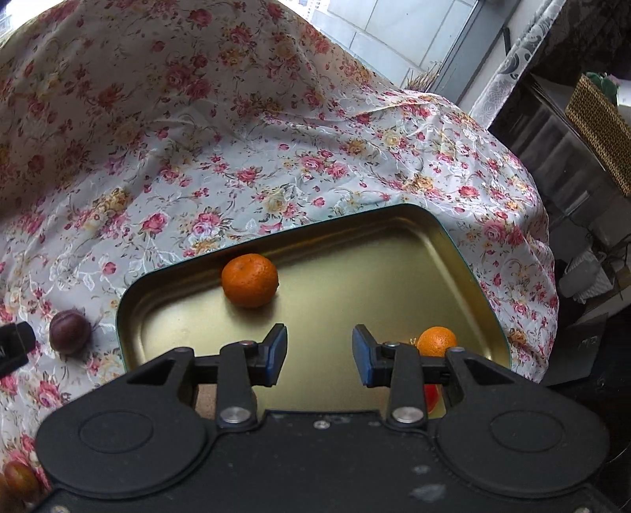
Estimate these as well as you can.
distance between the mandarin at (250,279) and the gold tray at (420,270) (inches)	6.7
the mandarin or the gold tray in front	mandarin
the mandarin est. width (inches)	1.7
